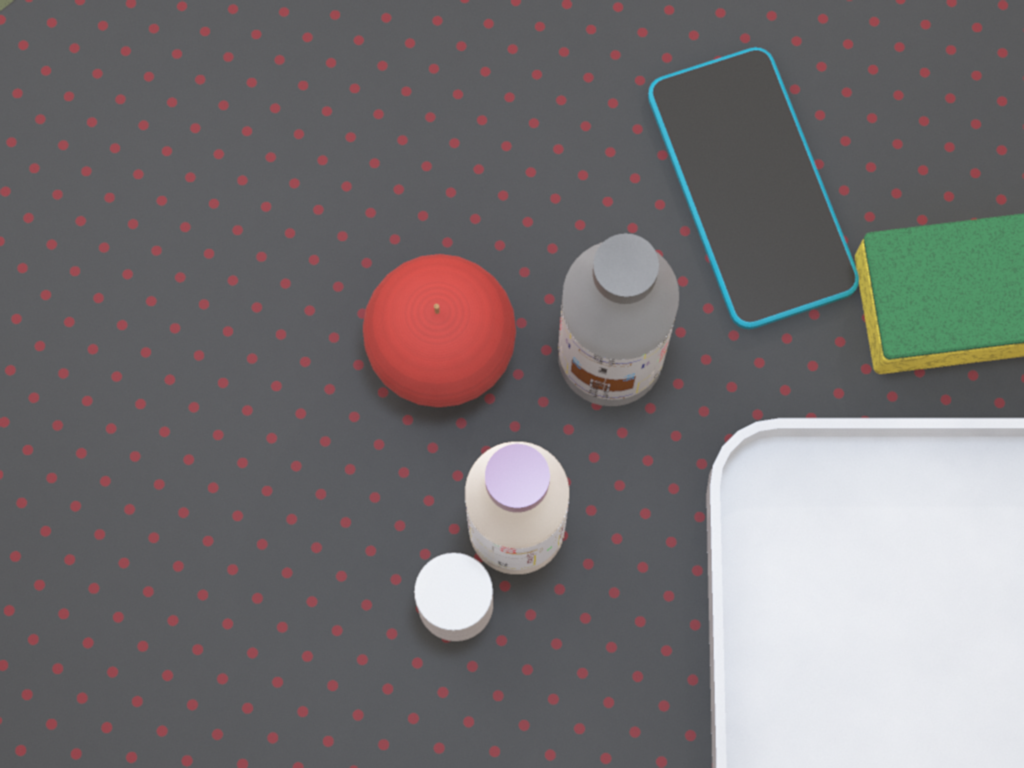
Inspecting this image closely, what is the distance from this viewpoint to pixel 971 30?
1.214 m

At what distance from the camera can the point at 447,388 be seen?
1.111 m

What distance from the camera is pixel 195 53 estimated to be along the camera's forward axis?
121.1cm

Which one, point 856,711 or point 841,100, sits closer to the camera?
point 856,711

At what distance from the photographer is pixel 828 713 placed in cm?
112.1

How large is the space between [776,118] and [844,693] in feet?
1.015

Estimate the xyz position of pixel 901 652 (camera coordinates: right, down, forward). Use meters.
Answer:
(0.199, 0.137, 1.129)

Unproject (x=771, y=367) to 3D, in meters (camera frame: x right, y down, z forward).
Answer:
(0.137, -0.009, 1.168)

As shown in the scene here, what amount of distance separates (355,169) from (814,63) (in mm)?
257

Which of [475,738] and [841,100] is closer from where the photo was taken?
[475,738]

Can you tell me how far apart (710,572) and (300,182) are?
11.98 inches

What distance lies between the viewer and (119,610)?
1.137 metres

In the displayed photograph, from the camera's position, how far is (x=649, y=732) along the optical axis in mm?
1122

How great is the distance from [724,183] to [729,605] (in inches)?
8.92

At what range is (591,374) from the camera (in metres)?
1.108

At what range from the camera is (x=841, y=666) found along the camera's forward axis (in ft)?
3.698
